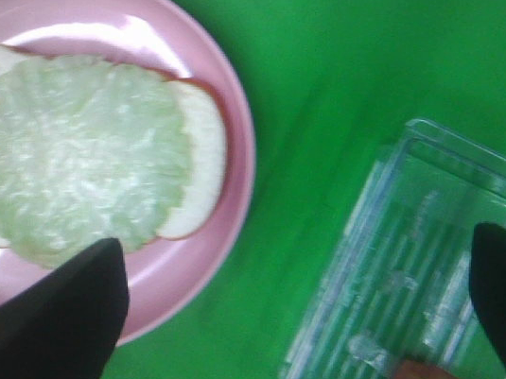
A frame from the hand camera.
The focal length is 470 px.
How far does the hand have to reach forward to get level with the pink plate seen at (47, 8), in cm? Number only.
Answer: 18.0
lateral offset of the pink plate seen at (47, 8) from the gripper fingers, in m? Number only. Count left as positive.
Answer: +0.134
